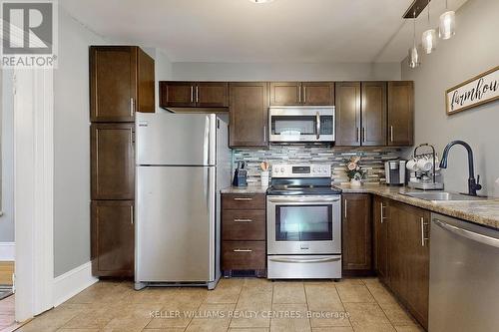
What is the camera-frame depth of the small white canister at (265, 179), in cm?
349.5
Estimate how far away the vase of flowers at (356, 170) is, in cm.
348.8
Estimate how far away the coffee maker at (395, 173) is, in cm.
333.0
